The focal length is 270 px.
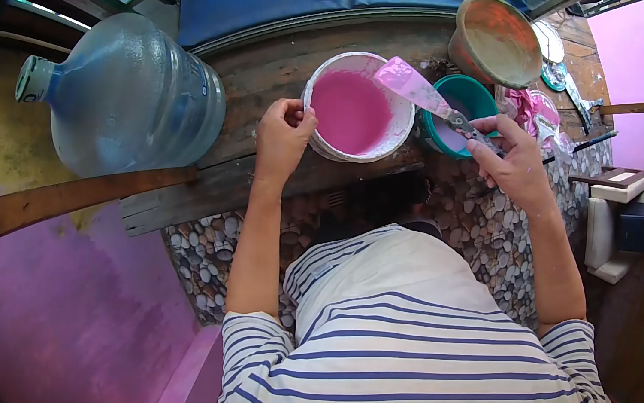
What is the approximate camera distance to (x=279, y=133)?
0.33m

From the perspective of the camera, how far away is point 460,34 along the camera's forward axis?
0.41 m

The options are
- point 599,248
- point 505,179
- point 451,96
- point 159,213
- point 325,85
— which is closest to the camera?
point 505,179

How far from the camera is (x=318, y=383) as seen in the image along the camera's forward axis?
194mm

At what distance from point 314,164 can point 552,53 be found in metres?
0.91

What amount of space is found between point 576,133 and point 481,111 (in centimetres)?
56.9

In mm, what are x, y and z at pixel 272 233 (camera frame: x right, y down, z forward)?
(-69, 44, 364)

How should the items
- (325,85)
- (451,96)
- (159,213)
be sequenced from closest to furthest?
(451,96)
(325,85)
(159,213)

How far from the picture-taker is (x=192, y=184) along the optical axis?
2.028ft

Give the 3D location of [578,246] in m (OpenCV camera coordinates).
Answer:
(2.082, 0.363, 1.364)

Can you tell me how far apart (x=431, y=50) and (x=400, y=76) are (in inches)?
15.27

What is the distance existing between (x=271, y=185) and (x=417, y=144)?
1.300ft

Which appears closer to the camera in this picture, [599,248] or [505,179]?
[505,179]

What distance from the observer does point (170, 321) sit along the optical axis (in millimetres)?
1267

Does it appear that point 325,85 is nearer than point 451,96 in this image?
No

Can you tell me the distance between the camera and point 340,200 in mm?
1280

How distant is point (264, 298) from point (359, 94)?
438 millimetres

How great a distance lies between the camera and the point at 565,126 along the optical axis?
57.3 centimetres

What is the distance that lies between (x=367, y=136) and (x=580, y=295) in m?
0.51

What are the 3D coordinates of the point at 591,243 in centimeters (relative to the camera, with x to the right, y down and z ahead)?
(173.9, 27.3, 102.2)

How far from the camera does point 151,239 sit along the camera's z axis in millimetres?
1389

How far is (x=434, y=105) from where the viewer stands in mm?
293
